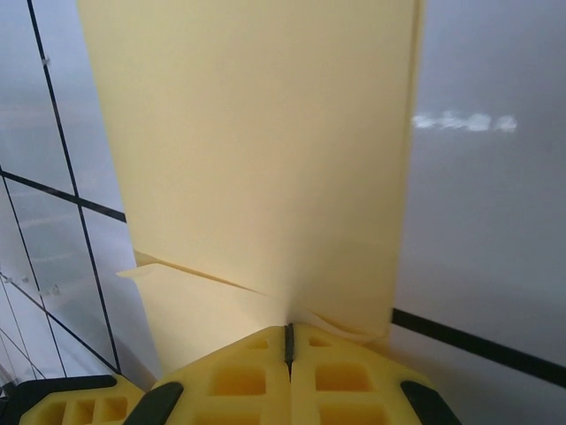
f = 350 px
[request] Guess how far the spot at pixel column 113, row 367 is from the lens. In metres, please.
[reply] about 0.195 metres
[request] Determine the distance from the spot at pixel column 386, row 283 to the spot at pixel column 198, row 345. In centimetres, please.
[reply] about 8.3 centimetres
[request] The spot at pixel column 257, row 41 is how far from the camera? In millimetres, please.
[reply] about 74 millimetres
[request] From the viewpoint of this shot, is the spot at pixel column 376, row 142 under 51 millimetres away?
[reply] no
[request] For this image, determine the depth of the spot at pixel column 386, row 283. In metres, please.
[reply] about 0.073 metres
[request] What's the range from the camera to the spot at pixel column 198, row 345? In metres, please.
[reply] about 0.128 metres
